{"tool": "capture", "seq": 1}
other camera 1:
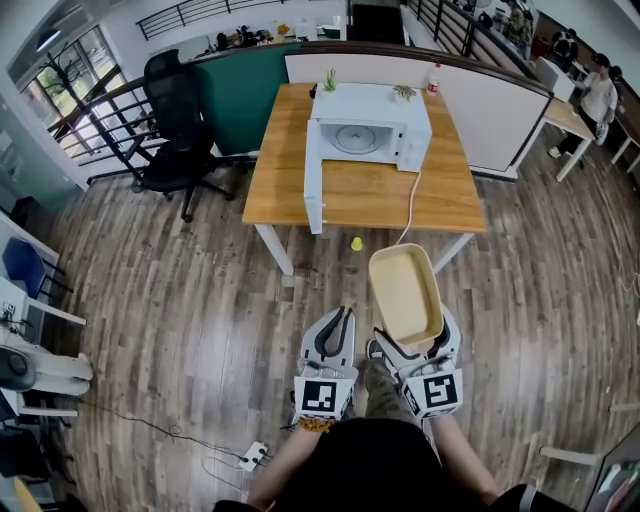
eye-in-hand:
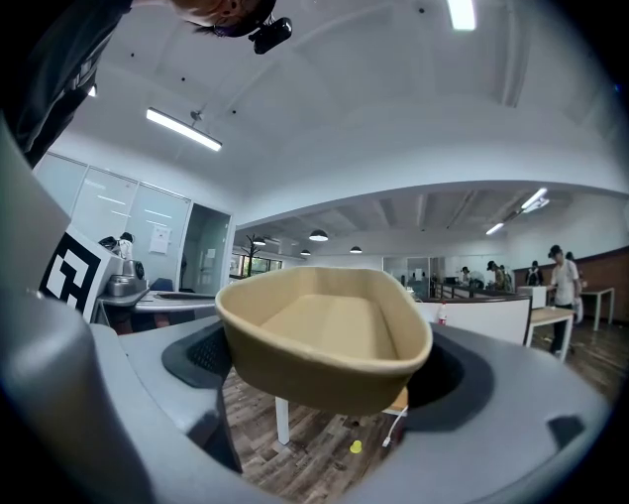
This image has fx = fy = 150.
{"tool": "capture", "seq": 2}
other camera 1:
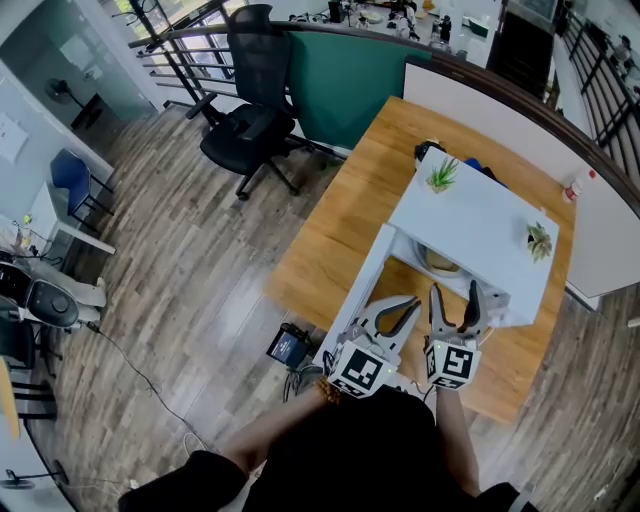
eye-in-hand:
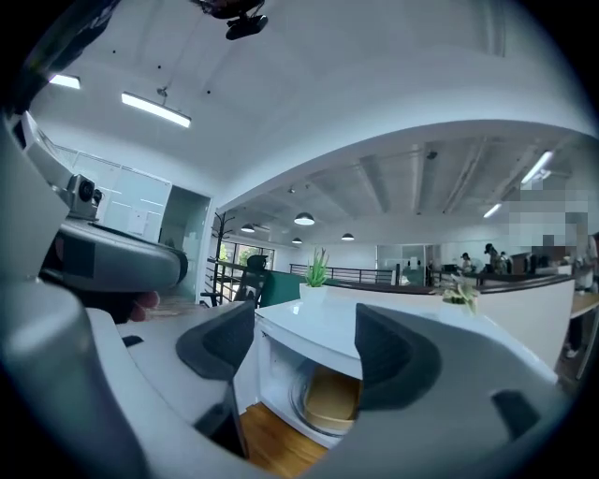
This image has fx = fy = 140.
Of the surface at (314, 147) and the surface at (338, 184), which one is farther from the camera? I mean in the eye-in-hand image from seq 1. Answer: surface at (314, 147)
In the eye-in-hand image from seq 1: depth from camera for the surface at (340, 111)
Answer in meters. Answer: 1.83
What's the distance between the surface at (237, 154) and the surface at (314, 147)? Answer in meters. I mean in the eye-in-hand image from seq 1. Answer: 1.84
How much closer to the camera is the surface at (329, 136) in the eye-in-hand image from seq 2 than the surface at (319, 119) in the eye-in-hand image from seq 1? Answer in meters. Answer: 0.77
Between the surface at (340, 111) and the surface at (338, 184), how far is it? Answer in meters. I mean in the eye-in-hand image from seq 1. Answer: 1.33
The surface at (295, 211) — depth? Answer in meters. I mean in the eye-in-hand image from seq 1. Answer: 2.33
